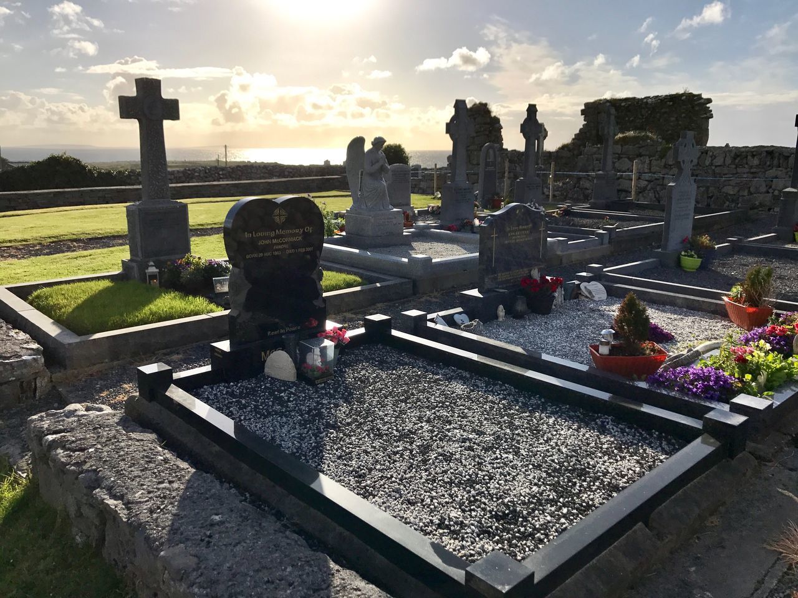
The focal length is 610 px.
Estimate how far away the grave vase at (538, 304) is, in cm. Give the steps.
Opposite edges: (526, 300), (554, 300)
Real size ≈ 35.9 cm
Apparent size = 554 - 526 = 28 px
Distance = focal length * real size / apparent size = 610 * 35.9 / 28 = 782.1 cm
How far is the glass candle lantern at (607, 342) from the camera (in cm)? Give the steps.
Opposite edges: (608, 328), (604, 355)
Real size ≈ 24.5 cm
Apparent size = sqrt((608 - 604)^2 + (355 - 328)^2) = 27 px
Distance = focal length * real size / apparent size = 610 * 24.5 / 27 = 553.5 cm
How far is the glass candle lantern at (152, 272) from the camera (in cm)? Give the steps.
Opposite edges: (151, 261), (152, 285)
Real size ≈ 34.0 cm
Apparent size = sqrt((152 - 151)^2 + (285 - 261)^2) = 24 px
Distance = focal length * real size / apparent size = 610 * 34.0 / 24 = 864.2 cm
